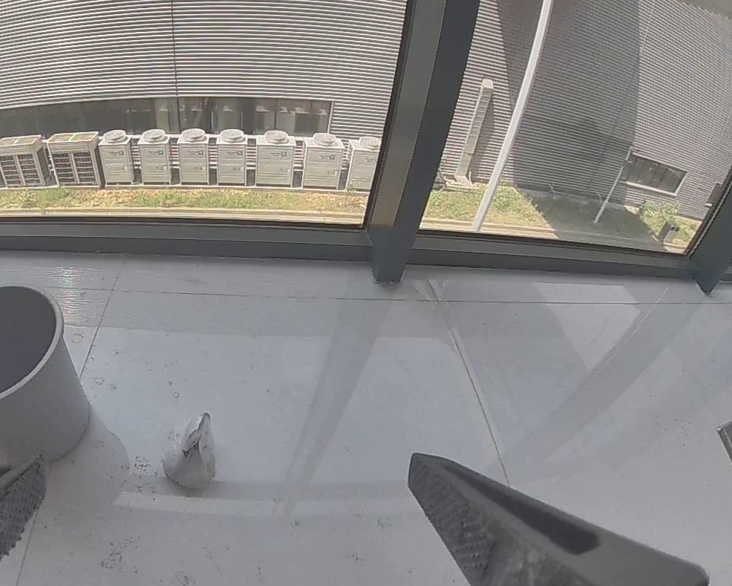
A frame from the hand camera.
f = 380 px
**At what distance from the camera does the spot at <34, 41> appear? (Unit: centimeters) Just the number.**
52.6

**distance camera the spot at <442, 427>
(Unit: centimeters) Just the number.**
73.8

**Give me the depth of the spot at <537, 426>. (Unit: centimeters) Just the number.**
79.1

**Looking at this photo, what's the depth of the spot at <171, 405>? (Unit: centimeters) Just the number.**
61.4

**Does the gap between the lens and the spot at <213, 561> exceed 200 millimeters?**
Yes

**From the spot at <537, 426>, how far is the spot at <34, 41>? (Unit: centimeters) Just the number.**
135.6

